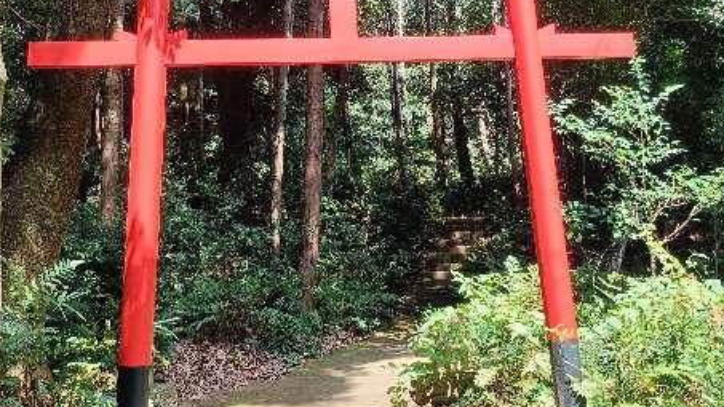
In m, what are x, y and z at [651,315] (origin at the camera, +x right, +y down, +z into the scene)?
(1.87, 0.72, 4.77)

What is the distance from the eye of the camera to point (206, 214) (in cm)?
1340

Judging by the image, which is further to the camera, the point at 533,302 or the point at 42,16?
the point at 42,16

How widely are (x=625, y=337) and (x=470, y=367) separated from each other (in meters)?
1.81

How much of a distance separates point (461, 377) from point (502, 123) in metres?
14.9

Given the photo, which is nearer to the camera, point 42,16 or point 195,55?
point 195,55

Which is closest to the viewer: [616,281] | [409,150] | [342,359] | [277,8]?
[616,281]

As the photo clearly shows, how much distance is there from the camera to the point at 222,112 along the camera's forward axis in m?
16.3

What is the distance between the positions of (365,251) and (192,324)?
18.3 feet

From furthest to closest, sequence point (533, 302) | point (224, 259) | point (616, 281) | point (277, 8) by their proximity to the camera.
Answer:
point (277, 8) > point (224, 259) > point (616, 281) > point (533, 302)

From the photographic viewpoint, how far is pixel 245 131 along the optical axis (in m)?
16.1

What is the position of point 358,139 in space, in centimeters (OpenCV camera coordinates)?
(-9, -180, 2071)

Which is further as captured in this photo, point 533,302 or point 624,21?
point 624,21

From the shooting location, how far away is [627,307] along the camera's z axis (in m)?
5.45

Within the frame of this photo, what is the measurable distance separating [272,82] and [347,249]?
14.5ft

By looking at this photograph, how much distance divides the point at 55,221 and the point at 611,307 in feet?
16.0

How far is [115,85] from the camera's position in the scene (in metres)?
11.7

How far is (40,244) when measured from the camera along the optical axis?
208 inches

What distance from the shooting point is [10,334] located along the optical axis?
4.34 metres

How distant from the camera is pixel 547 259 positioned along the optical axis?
16.9ft

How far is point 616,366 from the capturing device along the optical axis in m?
4.77

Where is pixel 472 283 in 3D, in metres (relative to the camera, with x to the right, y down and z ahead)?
(1.10, 0.79, 7.38)

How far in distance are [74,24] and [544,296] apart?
3.98 m
